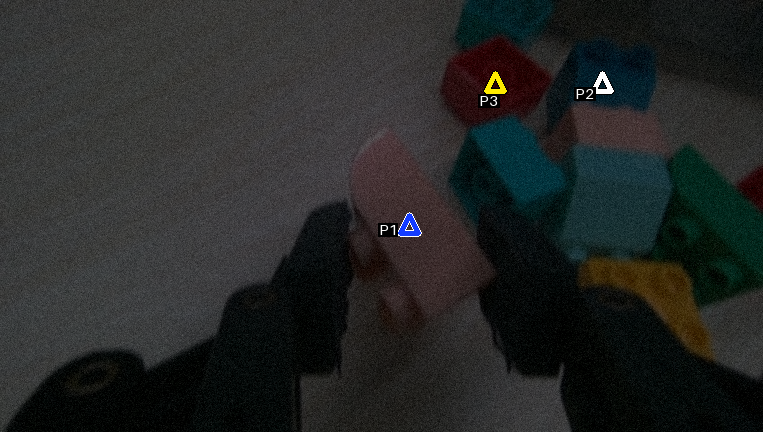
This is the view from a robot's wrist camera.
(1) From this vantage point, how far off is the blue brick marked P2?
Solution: 6.1 in
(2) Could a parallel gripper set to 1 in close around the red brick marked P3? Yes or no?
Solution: no
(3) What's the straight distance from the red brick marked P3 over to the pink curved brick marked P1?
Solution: 3.8 in
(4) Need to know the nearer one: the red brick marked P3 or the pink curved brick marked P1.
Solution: the pink curved brick
